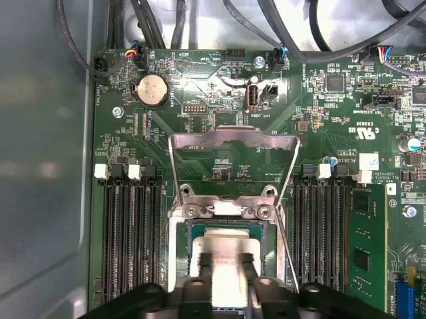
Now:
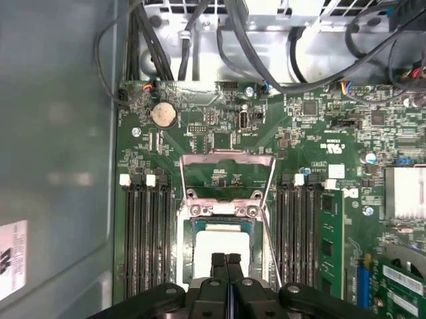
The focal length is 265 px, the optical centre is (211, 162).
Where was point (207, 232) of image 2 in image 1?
[206, 238]
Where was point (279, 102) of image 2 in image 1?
[296, 75]
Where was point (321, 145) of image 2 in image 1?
[349, 129]
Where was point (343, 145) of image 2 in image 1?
[376, 129]
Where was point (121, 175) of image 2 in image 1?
[96, 166]
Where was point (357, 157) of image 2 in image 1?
[394, 144]
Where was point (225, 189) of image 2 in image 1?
[229, 184]
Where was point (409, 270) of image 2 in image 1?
out of view
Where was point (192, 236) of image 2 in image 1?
[188, 244]
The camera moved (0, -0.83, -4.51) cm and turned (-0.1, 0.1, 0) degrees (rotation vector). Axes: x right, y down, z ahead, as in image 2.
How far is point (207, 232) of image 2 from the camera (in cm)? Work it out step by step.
Match in image 1: (206, 238)
Lens distortion: small
Without the rotation = (206, 238) rotated by (0.1, -0.1, 0) degrees = (206, 238)
Shift in y = 238 − 232 = 6 px, too small to triangulate
Estimated depth ≈ 21.0 cm
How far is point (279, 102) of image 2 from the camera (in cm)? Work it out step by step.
Match in image 1: (296, 75)
Lens distortion: small
Without the rotation = (296, 75) rotated by (0.1, -0.1, 0) degrees = (296, 75)
Shift in y = 75 − 102 = -27 px
Pixels from centre = 75 − 162 = -87 px
Depth = (focal length × move down − pixels from centre × move ahead) ÷ shift = (265 × (-0.83) − (-87) × (-4.51)) ÷ (-27) = (-219.95 − 392.37) ÷ (-27) = -612.32 ÷ (-27) = 22.7 cm
